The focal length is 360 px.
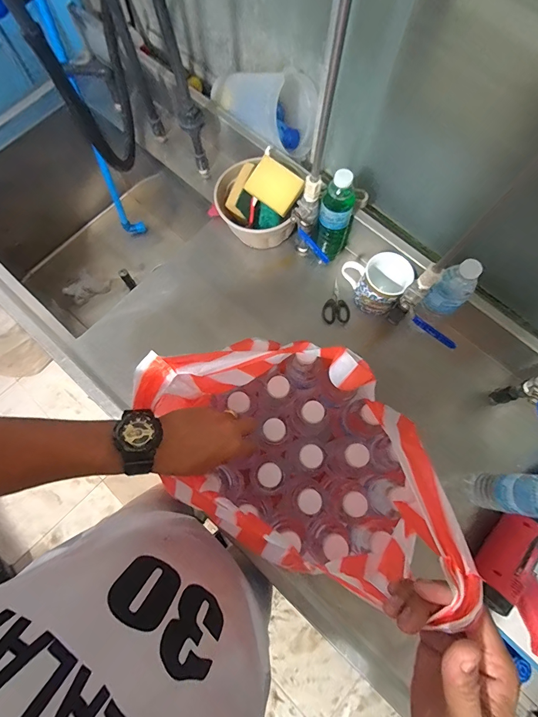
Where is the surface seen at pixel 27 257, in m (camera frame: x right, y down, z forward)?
(-0.792, -0.331, 1.197)

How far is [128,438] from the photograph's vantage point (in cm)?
38.2

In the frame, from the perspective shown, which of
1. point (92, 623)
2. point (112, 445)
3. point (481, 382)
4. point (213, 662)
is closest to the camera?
point (92, 623)

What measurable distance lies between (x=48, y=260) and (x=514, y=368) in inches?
50.42

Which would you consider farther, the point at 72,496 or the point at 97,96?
the point at 72,496

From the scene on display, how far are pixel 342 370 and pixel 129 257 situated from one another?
0.999 metres

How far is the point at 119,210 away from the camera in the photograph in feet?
3.689

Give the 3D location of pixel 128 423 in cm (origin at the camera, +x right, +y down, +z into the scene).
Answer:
(-14.9, 6.9, 38.9)

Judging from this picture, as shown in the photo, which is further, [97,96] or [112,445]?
[97,96]

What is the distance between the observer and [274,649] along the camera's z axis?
128.9cm

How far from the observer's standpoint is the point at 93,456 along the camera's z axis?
36.9cm

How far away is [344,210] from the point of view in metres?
0.655

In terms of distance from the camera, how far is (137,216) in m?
1.218

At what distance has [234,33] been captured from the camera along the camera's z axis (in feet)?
2.472

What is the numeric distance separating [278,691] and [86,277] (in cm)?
152.9

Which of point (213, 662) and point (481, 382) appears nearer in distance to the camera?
point (213, 662)

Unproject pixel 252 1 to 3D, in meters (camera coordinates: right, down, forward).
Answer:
(-0.030, -0.654, 0.667)

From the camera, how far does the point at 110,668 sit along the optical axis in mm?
250

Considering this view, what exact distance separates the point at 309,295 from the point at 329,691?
136.7cm

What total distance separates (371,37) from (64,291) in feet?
3.337

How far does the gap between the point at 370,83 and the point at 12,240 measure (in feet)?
3.669

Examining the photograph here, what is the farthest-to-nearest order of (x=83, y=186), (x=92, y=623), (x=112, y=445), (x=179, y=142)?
(x=83, y=186) > (x=179, y=142) > (x=112, y=445) > (x=92, y=623)

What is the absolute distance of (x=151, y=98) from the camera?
2.692 feet
